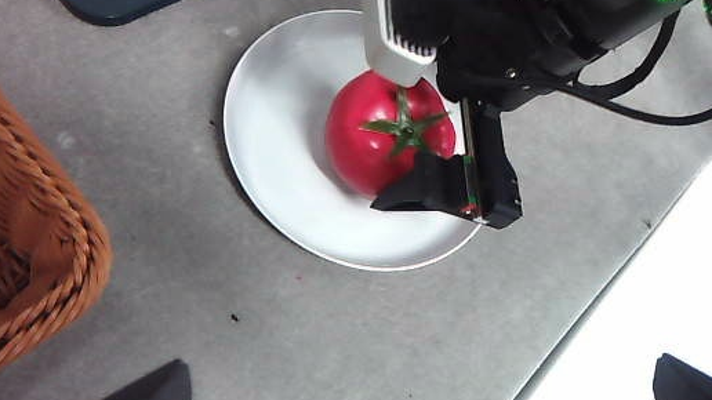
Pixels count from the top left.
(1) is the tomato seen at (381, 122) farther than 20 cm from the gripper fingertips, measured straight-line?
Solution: yes
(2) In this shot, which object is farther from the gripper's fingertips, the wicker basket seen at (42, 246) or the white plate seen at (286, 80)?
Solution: the white plate
